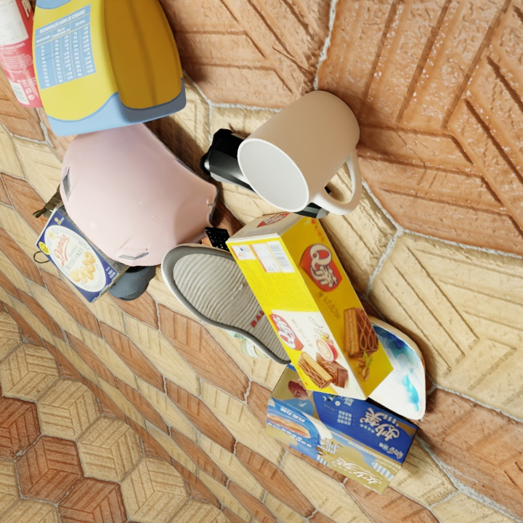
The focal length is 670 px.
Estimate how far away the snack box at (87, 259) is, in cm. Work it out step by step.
Edges: (49, 212), (119, 277)
Physical size across the view: about 15.7 cm
Size in the image = sqrt((119 - 49)^2 + (277 - 212)^2) = 96 px
Depth = focal length * physical size / size in the image = 670 * 15.7 / 96 = 109.6 cm
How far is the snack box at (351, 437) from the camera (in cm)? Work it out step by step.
Edges: (271, 393), (405, 460)
Physical size across the view: about 22.5 cm
Size in the image = sqrt((405 - 271)^2 + (460 - 393)^2) = 150 px
Depth = focal length * physical size / size in the image = 670 * 22.5 / 150 = 100.5 cm
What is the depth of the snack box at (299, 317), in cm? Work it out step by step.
Edges: (262, 215), (363, 399)
Physical size across the view: about 25.3 cm
Size in the image = sqrt((363 - 262)^2 + (399 - 215)^2) = 210 px
Depth = focal length * physical size / size in the image = 670 * 25.3 / 210 = 80.7 cm
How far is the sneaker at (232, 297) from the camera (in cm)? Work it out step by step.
Edges: (197, 244), (280, 364)
Physical size across the view: about 20.5 cm
Size in the image = sqrt((280 - 197)^2 + (364 - 244)^2) = 146 px
Depth = focal length * physical size / size in the image = 670 * 20.5 / 146 = 94.1 cm
